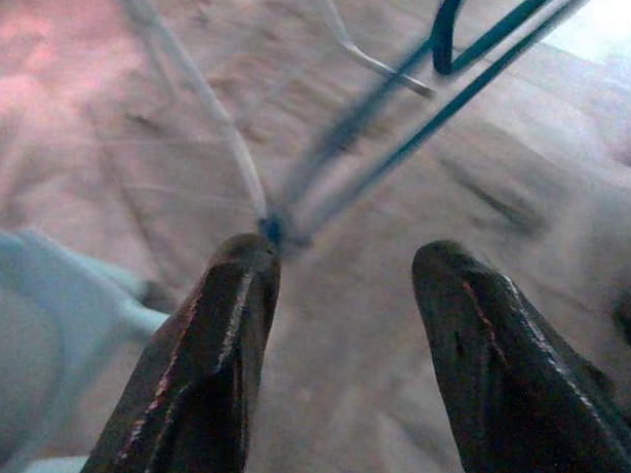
Does the gap between the lens and the spot at 580,156 exceed 40 centimetres?
yes

Looking at this photo, what's the depth of the spot at 520,332? I need it in centimetres. Just the number.
6.2

Report the depth value at the spot at 196,325. I need it in centimetres. Just the number.
6.4

